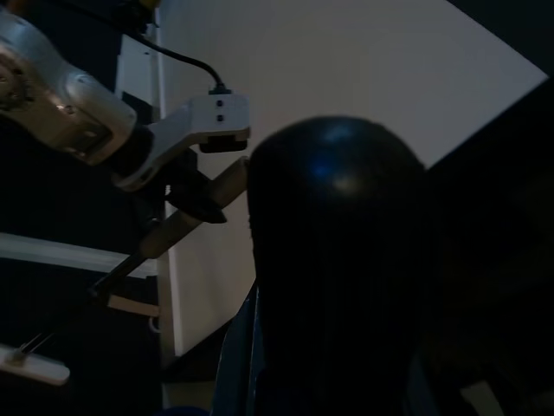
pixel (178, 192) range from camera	295 millimeters
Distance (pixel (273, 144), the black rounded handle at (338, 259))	25 millimeters
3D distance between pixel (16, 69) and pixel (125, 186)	98 millimeters
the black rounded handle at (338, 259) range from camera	60 millimeters
